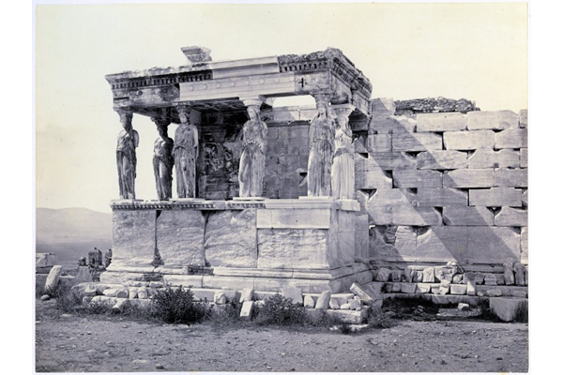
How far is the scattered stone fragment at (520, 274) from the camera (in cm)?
1152.7
